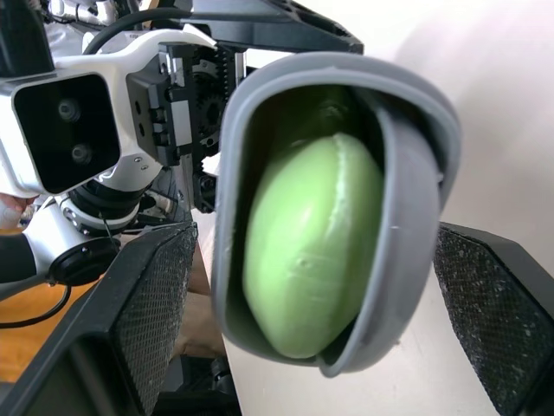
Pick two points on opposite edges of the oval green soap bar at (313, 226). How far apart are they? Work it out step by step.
Actual size ≈ 4.3 cm
Opposite edges: (287, 356), (331, 137)
Apparent size = √((331 - 287)² + (356 - 137)²) = 223 px
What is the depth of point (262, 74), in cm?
6.4
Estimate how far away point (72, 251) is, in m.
0.294
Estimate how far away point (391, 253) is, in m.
0.057
